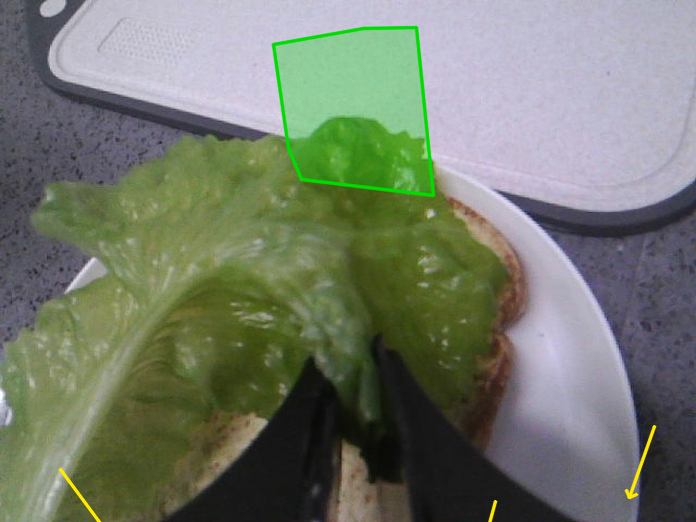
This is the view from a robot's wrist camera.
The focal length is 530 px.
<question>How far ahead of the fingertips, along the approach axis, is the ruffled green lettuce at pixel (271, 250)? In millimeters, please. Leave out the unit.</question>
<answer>16</answer>
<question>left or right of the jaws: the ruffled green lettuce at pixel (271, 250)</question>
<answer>left</answer>
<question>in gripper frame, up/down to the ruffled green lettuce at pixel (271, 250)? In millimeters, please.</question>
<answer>up: 28</answer>
